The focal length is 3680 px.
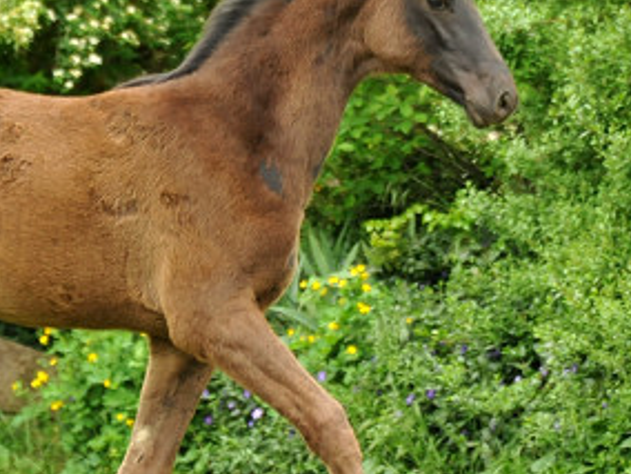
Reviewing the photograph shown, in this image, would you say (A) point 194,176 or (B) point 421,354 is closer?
(A) point 194,176

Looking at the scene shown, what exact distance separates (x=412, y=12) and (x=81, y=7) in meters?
14.8

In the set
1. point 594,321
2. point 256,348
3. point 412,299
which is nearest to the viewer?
point 256,348

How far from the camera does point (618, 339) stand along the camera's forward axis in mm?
20233

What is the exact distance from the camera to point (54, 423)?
2730cm

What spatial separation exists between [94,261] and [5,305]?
448 millimetres

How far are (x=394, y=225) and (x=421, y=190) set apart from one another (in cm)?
276

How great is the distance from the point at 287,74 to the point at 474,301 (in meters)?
10.8

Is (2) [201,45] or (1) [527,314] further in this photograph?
(1) [527,314]

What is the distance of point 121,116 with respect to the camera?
1273 cm

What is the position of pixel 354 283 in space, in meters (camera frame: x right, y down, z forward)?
(0.26, 0.31, 24.85)

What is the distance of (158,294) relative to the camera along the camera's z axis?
1234 cm

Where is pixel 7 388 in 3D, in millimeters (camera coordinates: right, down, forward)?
(-2366, 1162, 28223)

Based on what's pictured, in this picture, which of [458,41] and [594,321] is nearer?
[458,41]

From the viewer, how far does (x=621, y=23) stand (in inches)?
839

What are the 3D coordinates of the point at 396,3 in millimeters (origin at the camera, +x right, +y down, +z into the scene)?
(281, -811, 12808)

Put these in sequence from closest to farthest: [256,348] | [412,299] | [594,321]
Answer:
[256,348] < [594,321] < [412,299]

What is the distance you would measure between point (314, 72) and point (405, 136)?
14.6 metres

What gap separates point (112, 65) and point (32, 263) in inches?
703

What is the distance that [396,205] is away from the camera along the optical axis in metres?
27.6

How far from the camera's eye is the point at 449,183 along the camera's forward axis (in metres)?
27.9

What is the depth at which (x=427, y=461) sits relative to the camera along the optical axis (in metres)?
22.8

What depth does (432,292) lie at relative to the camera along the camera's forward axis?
24756 mm
